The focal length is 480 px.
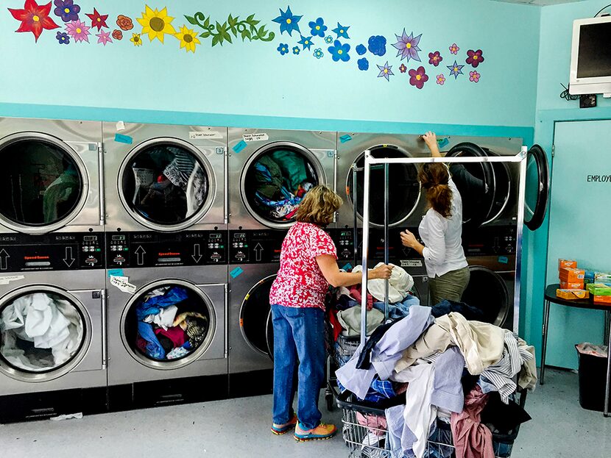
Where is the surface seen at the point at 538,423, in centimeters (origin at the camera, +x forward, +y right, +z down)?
(312, 152, 127)

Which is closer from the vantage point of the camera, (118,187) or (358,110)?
(118,187)

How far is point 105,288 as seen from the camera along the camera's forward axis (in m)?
3.05

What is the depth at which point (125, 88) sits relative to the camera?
334 cm

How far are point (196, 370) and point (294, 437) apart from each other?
829 millimetres

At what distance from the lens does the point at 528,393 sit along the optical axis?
3.54 m

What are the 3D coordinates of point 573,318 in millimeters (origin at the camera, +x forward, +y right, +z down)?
(3973, 2237, 749)

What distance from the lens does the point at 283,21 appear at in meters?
3.59

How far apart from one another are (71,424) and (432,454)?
91.6 inches

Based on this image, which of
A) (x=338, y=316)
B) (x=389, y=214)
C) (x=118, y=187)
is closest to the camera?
(x=338, y=316)

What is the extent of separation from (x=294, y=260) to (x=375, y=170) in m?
1.29

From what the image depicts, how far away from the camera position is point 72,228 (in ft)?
9.78

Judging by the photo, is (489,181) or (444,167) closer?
(444,167)

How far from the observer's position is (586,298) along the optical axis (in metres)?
3.50

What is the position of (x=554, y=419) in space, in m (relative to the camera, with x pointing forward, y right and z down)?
(3.17, 1.66, 1.27)

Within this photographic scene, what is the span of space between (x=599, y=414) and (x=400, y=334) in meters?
2.43

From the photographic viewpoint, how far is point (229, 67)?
3.53 metres

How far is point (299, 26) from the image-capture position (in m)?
3.64

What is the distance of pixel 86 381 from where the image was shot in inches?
121

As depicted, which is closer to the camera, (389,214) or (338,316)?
(338,316)

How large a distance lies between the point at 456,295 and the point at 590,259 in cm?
143

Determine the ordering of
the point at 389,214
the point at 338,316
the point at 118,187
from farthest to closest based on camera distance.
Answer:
1. the point at 389,214
2. the point at 118,187
3. the point at 338,316

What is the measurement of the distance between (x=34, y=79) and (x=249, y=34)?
1.50m
